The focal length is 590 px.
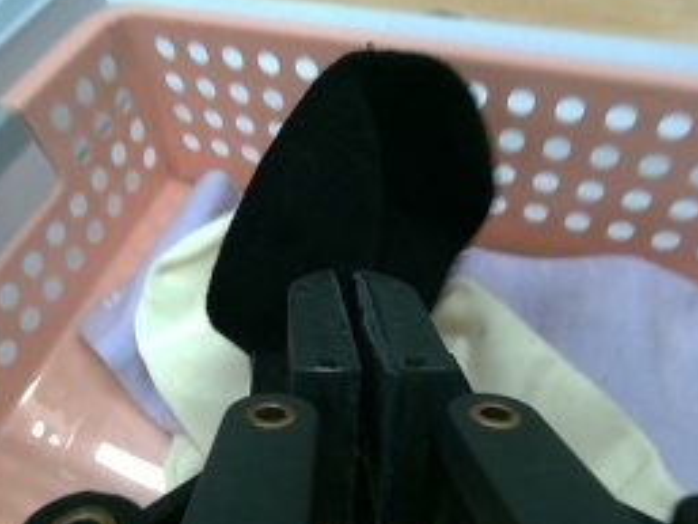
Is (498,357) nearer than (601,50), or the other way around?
(498,357)

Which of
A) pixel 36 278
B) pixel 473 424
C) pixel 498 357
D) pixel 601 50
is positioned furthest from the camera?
pixel 601 50

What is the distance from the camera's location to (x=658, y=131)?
0.623ft

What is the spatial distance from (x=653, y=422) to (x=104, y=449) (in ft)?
0.580

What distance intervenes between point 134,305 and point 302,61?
0.347 feet

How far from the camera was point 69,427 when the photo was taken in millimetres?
204

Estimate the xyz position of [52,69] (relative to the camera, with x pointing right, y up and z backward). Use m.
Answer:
(-0.105, 0.068, -0.201)

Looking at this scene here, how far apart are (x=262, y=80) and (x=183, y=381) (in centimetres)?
11.6

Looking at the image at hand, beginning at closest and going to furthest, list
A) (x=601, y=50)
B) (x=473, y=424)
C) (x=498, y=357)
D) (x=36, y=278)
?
(x=473, y=424) → (x=498, y=357) → (x=36, y=278) → (x=601, y=50)

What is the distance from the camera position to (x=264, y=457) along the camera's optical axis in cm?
6.1

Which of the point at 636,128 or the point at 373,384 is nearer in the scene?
the point at 373,384

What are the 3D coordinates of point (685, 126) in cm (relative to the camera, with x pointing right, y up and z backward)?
(9.9, 4.0, -18.6)

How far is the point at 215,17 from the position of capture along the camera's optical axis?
21.5cm

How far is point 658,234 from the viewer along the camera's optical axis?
0.715 ft

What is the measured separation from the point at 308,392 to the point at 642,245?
186 millimetres

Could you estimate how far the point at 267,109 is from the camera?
0.234m

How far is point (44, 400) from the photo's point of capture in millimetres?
210

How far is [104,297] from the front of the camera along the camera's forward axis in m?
0.236

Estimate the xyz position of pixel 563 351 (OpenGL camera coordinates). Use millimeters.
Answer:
(70, -30, -199)

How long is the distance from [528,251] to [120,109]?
0.570 ft

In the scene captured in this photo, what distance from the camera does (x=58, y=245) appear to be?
0.217 metres

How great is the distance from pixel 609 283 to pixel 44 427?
0.205 m

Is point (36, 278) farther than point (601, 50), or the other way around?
point (601, 50)
